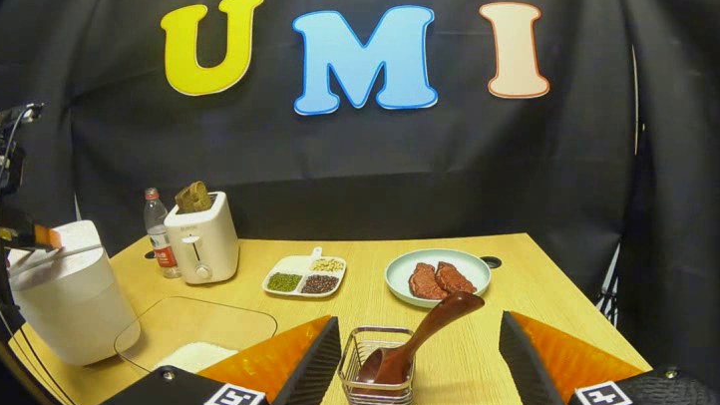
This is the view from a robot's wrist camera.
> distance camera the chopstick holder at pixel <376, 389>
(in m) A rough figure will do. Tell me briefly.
It's roughly 0.28 m from the lens.
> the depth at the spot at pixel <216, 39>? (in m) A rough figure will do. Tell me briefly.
The camera is 0.69 m from the spot at pixel <216, 39>.
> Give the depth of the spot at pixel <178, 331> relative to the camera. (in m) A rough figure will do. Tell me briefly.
The depth is 0.46 m.
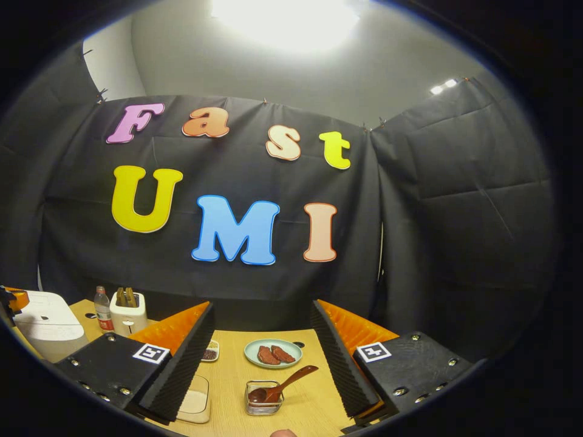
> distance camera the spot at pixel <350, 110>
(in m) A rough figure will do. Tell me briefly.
It's roughly 1.67 m from the lens.
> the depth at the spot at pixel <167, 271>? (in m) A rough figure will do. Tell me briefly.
The camera is 0.63 m from the spot at pixel <167, 271>.
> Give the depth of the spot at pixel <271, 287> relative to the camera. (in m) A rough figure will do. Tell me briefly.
The depth is 0.77 m.
